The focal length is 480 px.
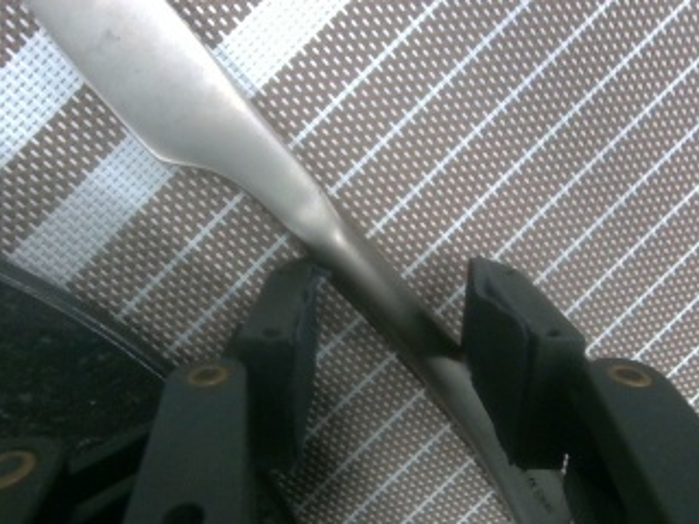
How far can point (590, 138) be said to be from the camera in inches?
4.38

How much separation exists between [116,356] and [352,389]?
0.054 m

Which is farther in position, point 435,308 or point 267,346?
point 435,308

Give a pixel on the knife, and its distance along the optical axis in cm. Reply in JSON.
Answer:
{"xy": [217, 121], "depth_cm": 7.9}

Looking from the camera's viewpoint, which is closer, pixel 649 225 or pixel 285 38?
pixel 285 38

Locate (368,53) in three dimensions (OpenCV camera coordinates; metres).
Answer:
(0.004, -0.043, 0.097)

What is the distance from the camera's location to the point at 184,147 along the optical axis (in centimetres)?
8.2

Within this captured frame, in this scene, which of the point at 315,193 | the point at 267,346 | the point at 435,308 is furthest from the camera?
the point at 435,308

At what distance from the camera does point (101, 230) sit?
3.77 inches

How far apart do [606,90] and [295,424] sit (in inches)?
3.96

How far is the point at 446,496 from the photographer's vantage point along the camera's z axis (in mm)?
126

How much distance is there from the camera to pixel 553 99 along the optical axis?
10.7cm

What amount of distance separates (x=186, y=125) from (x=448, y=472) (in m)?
0.105

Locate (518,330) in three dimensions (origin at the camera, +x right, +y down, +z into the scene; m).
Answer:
(0.025, 0.010, 0.070)

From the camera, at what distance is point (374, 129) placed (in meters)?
0.101

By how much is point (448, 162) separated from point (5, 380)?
9.6 cm

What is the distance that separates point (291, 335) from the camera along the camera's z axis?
0.067m

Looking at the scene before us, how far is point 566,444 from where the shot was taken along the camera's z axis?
0.232ft
